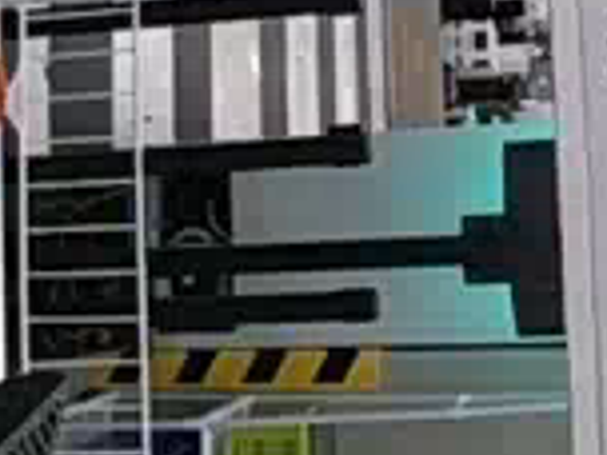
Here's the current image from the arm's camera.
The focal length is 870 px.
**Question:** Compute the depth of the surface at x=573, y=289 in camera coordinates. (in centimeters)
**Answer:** 45.6 centimeters.

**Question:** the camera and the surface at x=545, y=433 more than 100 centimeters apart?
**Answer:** Yes.

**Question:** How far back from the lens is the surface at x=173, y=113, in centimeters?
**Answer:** 269.0 centimeters.

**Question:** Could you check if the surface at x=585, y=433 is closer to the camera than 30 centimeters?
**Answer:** No.

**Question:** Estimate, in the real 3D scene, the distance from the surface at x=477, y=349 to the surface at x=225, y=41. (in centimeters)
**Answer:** 153.9 centimeters.

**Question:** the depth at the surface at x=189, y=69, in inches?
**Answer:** 109.9 inches.

